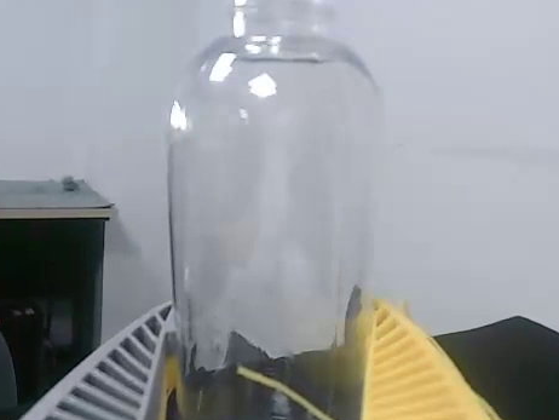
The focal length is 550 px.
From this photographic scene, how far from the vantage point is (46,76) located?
1.50m

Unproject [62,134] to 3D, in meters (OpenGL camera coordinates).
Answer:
(-0.612, 0.211, -1.539)

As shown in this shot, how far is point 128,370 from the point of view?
121mm

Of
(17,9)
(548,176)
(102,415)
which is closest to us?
(102,415)

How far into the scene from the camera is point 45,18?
4.834 feet

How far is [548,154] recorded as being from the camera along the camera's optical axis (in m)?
0.54

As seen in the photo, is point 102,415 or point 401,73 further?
point 401,73

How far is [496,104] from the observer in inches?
22.81

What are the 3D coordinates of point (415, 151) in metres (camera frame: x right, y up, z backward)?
(0.164, 0.070, -0.670)

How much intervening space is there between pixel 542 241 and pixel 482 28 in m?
0.23

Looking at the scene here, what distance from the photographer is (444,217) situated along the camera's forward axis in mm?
635

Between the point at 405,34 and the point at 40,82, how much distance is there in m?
1.17

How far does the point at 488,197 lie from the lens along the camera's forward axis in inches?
23.16

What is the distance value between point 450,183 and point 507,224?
0.08m

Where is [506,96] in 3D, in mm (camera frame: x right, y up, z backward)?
(231, 116, -571)

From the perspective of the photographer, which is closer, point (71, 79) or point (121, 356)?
point (121, 356)

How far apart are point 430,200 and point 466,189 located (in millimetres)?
51

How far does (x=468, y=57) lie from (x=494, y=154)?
0.11 m

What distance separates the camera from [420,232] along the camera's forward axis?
666 mm

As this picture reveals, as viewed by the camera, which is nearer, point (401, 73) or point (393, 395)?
point (393, 395)

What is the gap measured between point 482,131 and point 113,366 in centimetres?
54.8

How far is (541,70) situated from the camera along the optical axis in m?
0.54

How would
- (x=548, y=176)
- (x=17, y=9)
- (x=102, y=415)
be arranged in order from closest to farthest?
(x=102, y=415)
(x=548, y=176)
(x=17, y=9)
